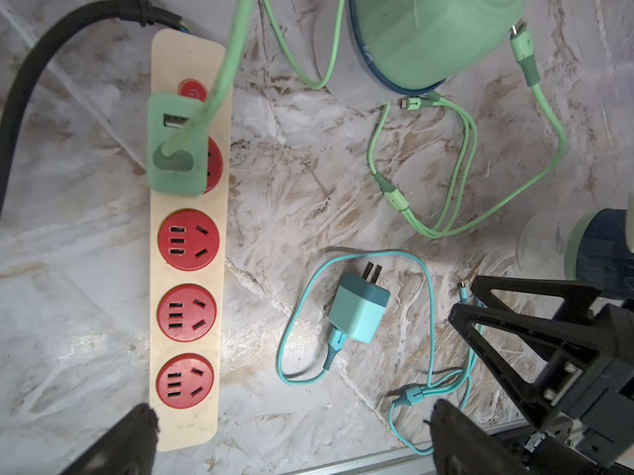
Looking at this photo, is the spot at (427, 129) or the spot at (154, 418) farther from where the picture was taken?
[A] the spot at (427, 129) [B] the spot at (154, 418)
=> A
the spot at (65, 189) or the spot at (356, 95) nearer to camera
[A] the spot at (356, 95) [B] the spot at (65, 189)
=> B
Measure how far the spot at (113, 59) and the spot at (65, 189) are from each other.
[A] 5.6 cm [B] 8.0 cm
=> B
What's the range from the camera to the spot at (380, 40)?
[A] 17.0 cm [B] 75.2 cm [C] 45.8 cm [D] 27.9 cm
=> A
